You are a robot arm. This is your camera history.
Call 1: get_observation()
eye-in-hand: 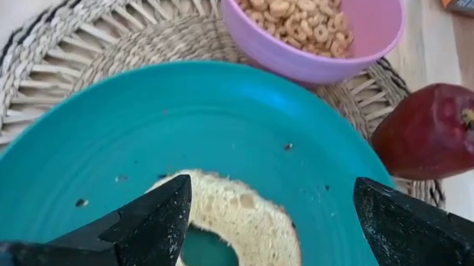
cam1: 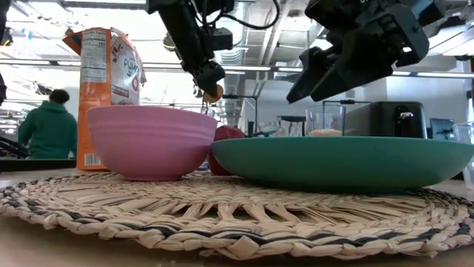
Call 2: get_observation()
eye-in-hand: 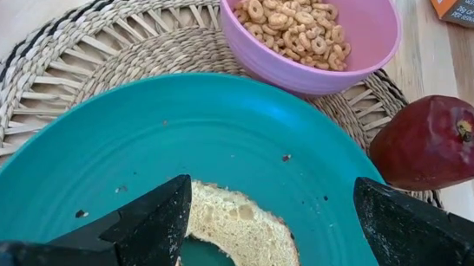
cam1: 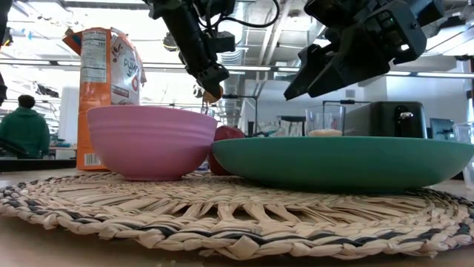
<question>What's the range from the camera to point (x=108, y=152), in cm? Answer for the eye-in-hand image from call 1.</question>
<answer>19.4</answer>
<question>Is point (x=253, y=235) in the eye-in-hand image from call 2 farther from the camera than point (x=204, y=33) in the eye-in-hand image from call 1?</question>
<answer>nope</answer>
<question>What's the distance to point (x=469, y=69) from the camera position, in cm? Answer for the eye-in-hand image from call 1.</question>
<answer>32.1</answer>
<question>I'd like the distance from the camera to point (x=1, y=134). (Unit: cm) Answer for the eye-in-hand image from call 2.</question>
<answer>20.6</answer>
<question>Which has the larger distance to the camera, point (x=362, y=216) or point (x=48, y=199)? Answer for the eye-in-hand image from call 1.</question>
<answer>point (x=48, y=199)</answer>
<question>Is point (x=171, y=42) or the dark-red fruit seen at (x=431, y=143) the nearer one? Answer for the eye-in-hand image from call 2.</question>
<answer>dark-red fruit seen at (x=431, y=143)</answer>
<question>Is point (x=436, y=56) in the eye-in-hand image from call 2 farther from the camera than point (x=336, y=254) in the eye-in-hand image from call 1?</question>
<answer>yep</answer>
